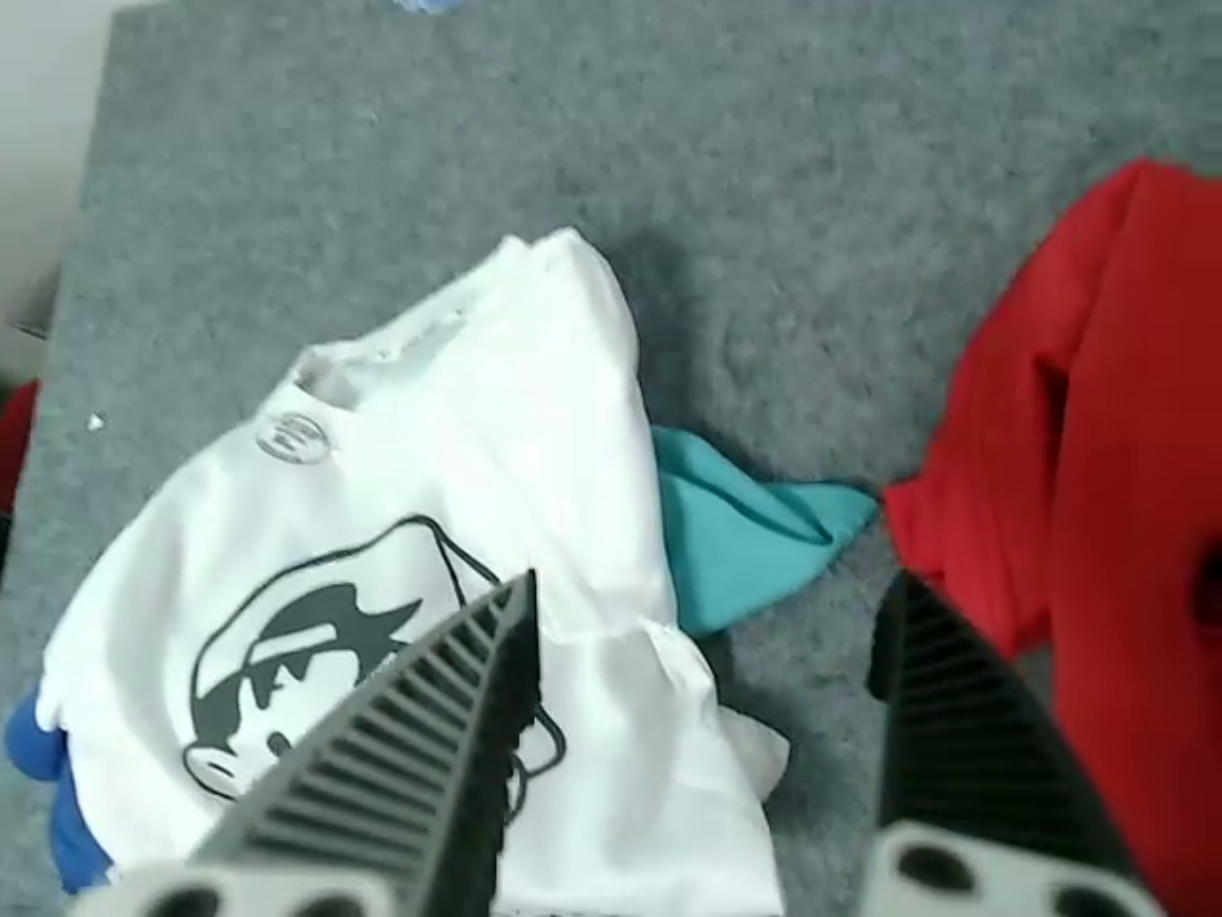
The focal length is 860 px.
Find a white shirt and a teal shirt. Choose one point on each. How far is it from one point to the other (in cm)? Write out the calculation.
White shirt: pixel (422, 575), depth ≈ 29.8 cm
Teal shirt: pixel (736, 545), depth ≈ 30.2 cm
Gap across the image ≈ 10.9 cm
Depth gap = 30.2 − 29.8 = 0.4 cm
Total distance = √(gap across the image² + depth gap²) = √(10.9² + 0.4²) = 10.9 cm
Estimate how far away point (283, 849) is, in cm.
8.0
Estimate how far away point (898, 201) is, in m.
0.334
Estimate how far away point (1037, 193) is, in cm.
31.7
